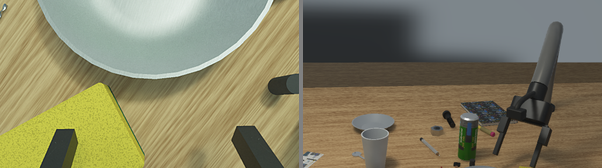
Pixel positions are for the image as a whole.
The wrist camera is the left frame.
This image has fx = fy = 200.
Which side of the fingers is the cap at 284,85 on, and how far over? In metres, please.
Best guess: 0.100 metres to the right.
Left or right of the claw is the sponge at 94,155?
Left, no doubt.
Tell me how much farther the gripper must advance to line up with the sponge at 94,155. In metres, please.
Around 0.009 metres to go.
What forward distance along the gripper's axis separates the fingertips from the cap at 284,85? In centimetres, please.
About 3.7 centimetres along the axis.
